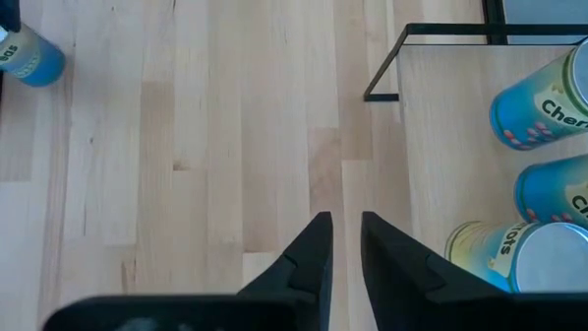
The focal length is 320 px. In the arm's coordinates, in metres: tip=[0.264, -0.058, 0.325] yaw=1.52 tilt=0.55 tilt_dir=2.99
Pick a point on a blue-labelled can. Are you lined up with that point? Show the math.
Blue-labelled can: at (571, 190)
Going straight down, the gripper lands at: (307, 235)
Error right in the picture ≈ 0.203 m
Error up in the picture ≈ 0.033 m
Picture right, in the arm's axes = (cos(yaw), sin(yaw)) = (cos(1.52), sin(1.52)) = (0.051, 0.999)
Picture up, in the arm's axes = (-sin(yaw), cos(yaw)) = (-0.999, 0.051)
Move = error right · picture right + error up · picture up = 0.203 · (0.051, 0.999) + 0.033 · (-0.999, 0.051) = (-0.023, 0.204) m
Goal = tip + move = (0.264, -0.058) + (-0.023, 0.204) = (0.241, 0.146) m
Length of the move = √((-0.023)² + 0.204²) = 0.205 m
Lined up (within 0.02 m)? 0.205 ≥ 0.02, so no
